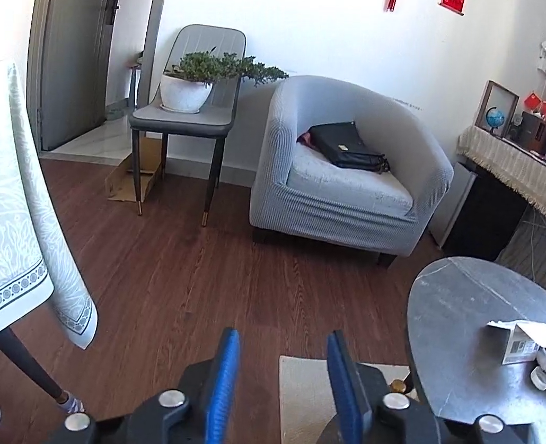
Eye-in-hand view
quick check: pixel 187,131 or pixel 340,369 closer to cam?
pixel 340,369

Give me the direct distance from pixel 281,259 to pixel 464,188. Measure in inches.
41.6

Work out which of pixel 364,294 and pixel 464,188 is closer to the camera.
pixel 364,294

What's the distance from my viewpoint to pixel 281,259 in inches?
50.0

How far from pixel 340,369 is pixel 364,294 in inches?
45.5

Pixel 293,115 is how far from the camera in inches?
41.5

